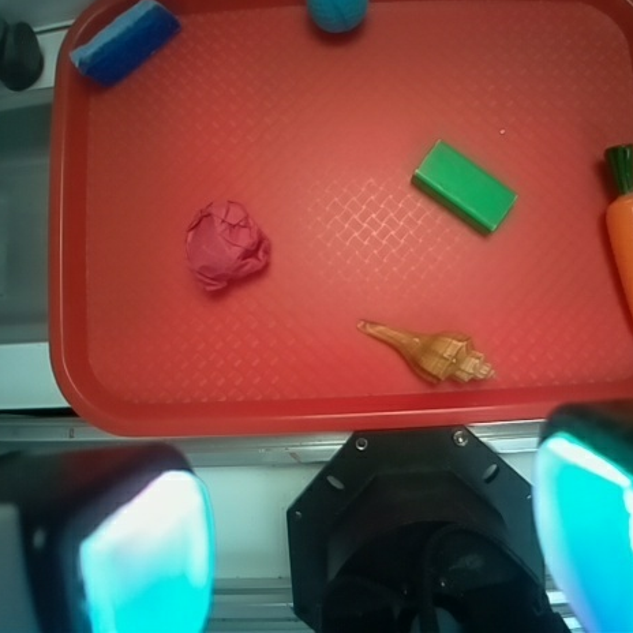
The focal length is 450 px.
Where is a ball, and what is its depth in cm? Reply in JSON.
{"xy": [334, 3], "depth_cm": 26.9}
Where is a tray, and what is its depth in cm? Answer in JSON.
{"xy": [374, 412], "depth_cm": 27.2}
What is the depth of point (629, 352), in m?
0.290
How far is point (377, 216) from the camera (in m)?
0.291
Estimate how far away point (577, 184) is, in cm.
29.6
